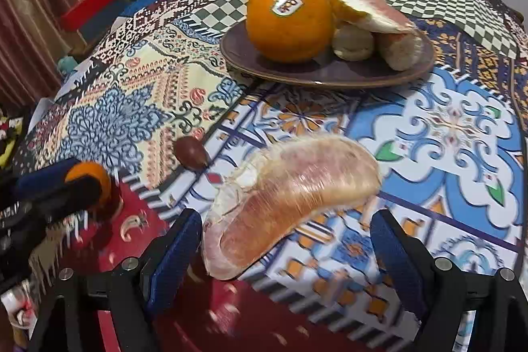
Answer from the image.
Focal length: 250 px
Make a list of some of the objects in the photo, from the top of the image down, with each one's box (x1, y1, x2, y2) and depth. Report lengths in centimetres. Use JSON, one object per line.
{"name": "dark purple plate", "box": [220, 21, 435, 89], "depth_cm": 18.2}
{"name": "peeled pomelo segment", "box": [332, 22, 375, 61], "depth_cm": 17.6}
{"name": "peeled pomelo segment", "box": [375, 33, 423, 72], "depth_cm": 15.6}
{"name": "peeled pomelo segment", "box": [203, 133, 381, 280], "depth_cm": 12.0}

